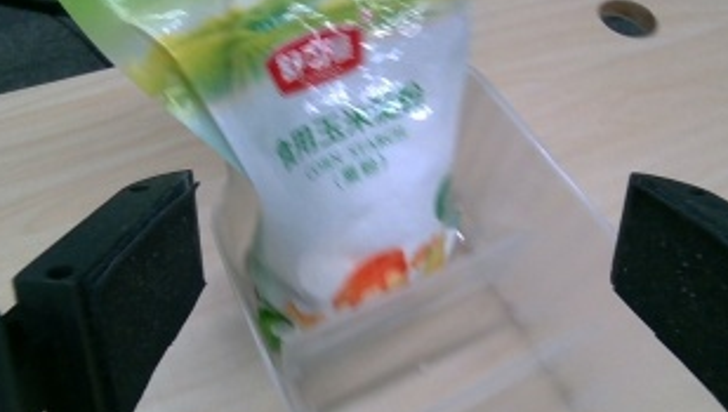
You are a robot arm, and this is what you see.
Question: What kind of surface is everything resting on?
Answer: Everything is resting on a light surface with a wood-grain look.

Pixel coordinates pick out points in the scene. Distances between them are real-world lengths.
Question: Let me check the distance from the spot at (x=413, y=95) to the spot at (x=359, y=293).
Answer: 3.3 inches

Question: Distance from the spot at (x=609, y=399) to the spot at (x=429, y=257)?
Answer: 4.2 inches

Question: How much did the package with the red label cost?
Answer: I can't tell what it cost, because no price is visible in the photo.

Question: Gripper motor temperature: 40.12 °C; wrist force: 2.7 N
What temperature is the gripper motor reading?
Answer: The gripper motor temperature reads 40.12 °C.

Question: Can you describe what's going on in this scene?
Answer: A white and green package with a red label stands inside a clear plastic container on a light wood-grain surface. Two black gripper jaws reach in from the left and right sides, and the picture is somewhat blurry.

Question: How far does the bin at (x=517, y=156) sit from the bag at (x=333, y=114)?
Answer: 4.3 inches

